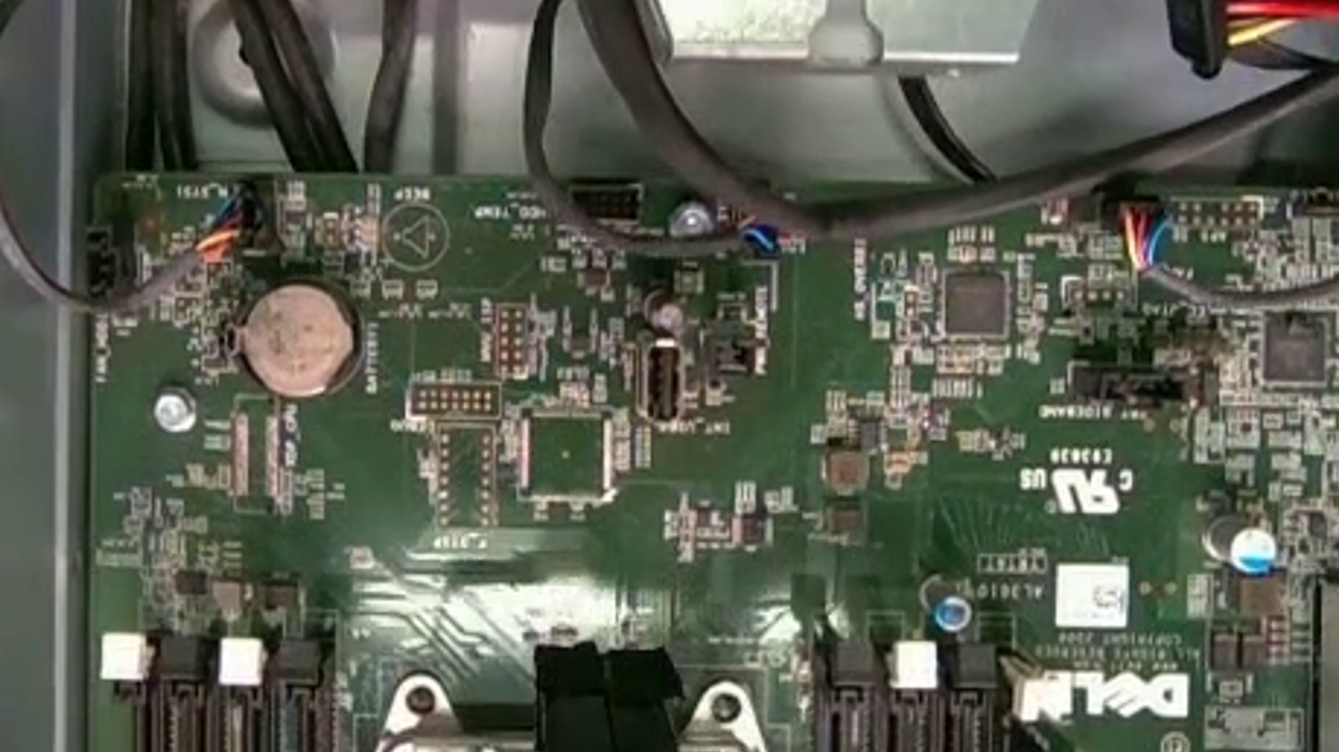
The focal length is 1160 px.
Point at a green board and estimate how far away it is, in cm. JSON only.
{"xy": [905, 412], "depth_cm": 21.0}
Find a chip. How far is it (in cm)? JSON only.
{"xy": [978, 290], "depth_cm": 20.9}
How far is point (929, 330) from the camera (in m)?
0.210
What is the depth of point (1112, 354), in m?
0.209
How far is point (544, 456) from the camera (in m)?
0.211
